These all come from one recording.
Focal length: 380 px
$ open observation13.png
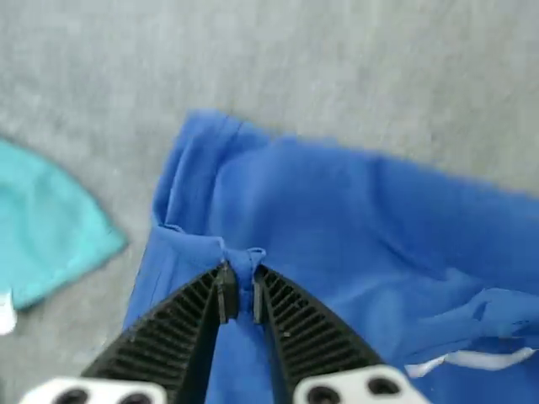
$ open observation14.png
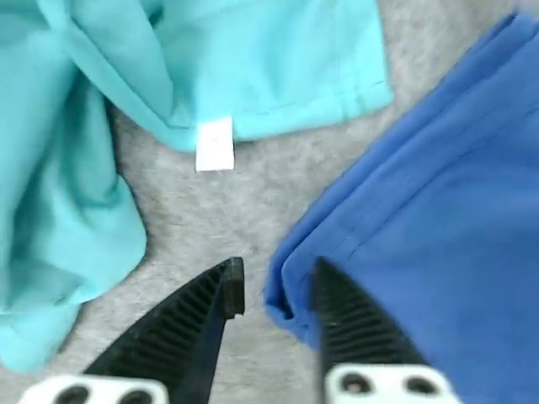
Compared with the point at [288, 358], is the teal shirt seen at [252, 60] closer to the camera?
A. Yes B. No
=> A. Yes
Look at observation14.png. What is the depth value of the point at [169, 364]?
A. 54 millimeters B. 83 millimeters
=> B. 83 millimeters
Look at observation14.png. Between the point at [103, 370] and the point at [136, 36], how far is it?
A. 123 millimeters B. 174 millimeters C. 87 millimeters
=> C. 87 millimeters
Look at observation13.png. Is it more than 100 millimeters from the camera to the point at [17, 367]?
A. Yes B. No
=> A. Yes
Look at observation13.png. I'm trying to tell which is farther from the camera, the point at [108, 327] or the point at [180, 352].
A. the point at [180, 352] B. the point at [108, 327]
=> B. the point at [108, 327]
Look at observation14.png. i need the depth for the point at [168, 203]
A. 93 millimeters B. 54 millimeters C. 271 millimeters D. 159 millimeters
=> D. 159 millimeters
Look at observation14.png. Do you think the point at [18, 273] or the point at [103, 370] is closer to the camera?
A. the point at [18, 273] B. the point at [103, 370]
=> B. the point at [103, 370]
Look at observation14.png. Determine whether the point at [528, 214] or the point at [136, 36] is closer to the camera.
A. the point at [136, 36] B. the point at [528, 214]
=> A. the point at [136, 36]
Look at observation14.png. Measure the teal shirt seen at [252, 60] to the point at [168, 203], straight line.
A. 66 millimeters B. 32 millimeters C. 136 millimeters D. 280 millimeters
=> A. 66 millimeters
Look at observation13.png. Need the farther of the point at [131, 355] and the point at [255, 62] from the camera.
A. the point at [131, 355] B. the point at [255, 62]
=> B. the point at [255, 62]
